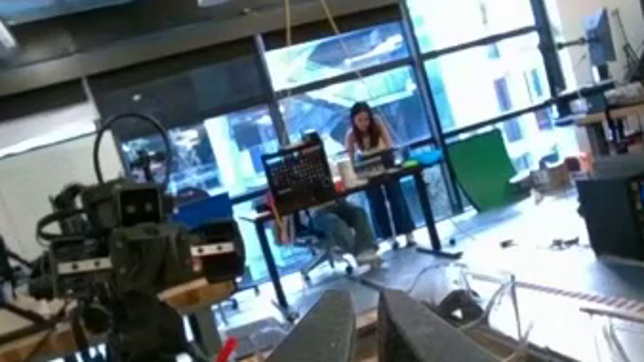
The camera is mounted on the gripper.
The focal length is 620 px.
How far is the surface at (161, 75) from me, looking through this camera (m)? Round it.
around 4.4 m
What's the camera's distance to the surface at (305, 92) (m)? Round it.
around 4.6 m
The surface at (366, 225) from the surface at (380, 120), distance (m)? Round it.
around 0.8 m
